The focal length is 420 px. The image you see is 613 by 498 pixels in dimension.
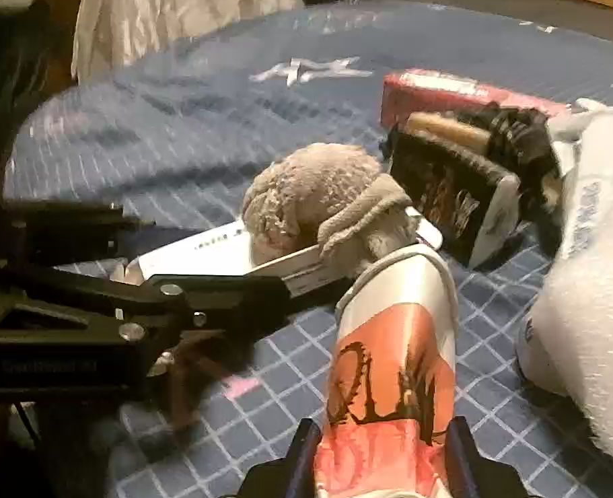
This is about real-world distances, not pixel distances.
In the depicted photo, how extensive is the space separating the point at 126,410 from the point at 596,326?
0.563 ft

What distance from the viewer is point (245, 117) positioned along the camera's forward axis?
1.222 ft

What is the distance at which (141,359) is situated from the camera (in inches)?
3.88

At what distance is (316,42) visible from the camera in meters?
0.61

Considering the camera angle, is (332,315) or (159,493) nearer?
(159,493)

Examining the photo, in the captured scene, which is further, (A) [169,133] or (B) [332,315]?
(A) [169,133]

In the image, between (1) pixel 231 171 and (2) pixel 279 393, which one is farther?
(1) pixel 231 171

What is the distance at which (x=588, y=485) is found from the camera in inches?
3.76

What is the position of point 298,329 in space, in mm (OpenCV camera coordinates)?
(-4, 33, 167)

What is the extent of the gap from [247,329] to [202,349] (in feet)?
0.07

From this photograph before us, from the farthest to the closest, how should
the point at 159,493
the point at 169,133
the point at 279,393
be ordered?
1. the point at 169,133
2. the point at 279,393
3. the point at 159,493

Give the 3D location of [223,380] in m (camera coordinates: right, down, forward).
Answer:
(-0.033, 0.049, 0.152)

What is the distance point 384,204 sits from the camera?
0.496ft

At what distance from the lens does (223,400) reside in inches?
5.73

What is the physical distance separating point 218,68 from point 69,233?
19.31 inches

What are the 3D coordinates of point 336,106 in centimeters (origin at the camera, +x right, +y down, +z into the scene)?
(2.2, -12.8, 35.7)

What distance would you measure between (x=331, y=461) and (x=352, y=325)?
0.04m

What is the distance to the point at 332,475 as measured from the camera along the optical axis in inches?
3.77

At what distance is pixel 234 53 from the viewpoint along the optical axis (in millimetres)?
632

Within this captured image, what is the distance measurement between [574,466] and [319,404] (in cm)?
9.4

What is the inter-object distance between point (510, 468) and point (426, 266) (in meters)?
0.07

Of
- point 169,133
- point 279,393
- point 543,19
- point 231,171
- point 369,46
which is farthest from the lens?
point 543,19

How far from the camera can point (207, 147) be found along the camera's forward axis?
0.33m
